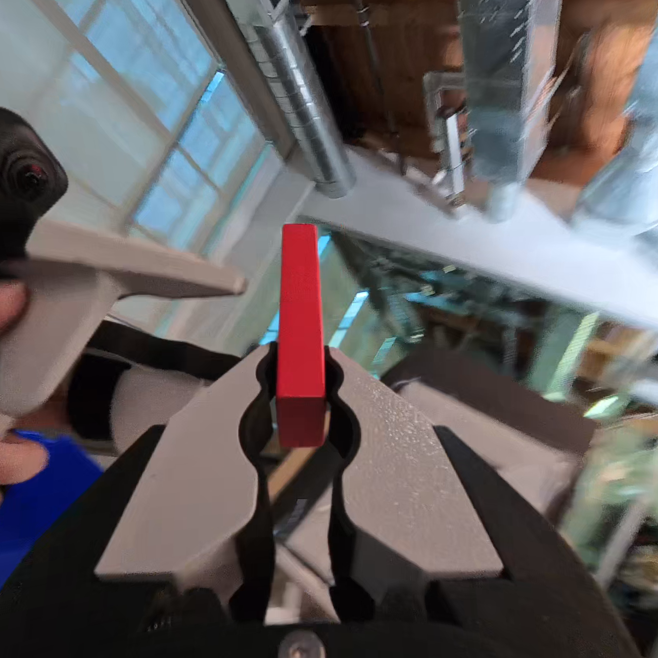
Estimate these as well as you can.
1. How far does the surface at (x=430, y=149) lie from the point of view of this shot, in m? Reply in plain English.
Roughly 3.57 m from the viewpoint.
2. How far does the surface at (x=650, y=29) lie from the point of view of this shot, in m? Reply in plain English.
Roughly 2.31 m from the viewpoint.
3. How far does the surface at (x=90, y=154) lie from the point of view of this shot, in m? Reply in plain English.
Roughly 2.66 m from the viewpoint.
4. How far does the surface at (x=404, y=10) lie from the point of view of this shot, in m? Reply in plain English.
Roughly 2.50 m from the viewpoint.
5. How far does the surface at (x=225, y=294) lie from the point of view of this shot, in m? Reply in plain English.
Roughly 0.12 m from the viewpoint.
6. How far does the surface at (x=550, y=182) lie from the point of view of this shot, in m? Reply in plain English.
Roughly 3.06 m from the viewpoint.
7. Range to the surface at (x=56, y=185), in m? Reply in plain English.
The surface at (x=56, y=185) sits about 0.21 m away.
